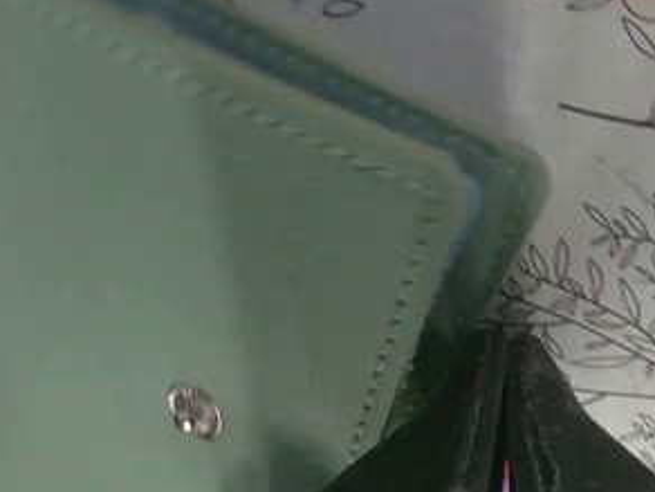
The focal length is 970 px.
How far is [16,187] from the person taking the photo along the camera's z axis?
5.48 inches

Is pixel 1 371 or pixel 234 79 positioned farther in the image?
pixel 1 371

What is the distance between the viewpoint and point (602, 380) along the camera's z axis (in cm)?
14.6

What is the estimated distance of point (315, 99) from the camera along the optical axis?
0.365 feet

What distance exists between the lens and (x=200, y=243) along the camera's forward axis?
0.415 feet

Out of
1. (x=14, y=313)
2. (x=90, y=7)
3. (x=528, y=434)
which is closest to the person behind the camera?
(x=528, y=434)

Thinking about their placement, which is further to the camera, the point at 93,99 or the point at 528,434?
the point at 93,99

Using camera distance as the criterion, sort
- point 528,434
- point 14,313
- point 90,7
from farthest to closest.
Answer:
point 14,313 > point 90,7 > point 528,434

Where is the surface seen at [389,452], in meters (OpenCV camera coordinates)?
(0.006, 0.020, 0.097)

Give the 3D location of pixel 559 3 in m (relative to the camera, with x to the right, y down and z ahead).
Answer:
(0.030, -0.031, 0.120)

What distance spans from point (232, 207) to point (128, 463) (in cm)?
5.1

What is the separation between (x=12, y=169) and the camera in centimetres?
13.8

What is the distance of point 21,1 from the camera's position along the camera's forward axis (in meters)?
0.125

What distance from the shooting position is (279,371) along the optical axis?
0.424 feet

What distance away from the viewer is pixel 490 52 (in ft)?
0.415

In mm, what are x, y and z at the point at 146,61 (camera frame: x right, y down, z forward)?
(-20, -22, 119)

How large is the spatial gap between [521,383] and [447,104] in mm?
40

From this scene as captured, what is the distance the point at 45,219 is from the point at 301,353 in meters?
0.040

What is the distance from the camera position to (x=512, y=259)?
0.138 meters

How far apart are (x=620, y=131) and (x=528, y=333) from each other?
3.6cm

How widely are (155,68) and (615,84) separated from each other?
5.7cm

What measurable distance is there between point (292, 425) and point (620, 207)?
0.176ft
